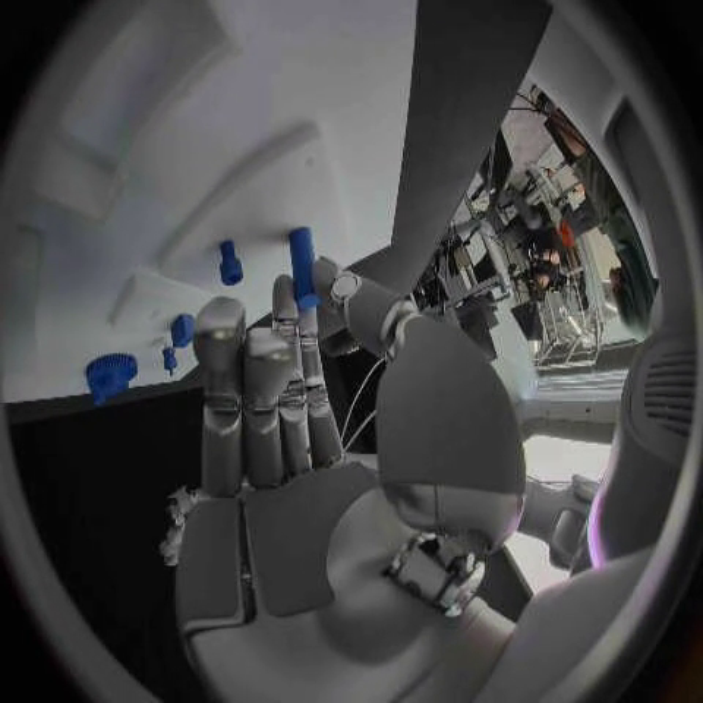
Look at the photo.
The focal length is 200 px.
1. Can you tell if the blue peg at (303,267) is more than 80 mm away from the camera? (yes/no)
yes
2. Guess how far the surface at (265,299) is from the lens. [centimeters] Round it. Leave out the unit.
21
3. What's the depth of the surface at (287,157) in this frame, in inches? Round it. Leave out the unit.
3
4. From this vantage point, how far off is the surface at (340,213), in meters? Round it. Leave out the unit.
0.14
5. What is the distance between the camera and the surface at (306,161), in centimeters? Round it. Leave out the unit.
9
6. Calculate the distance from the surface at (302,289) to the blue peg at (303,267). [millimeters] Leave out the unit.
15
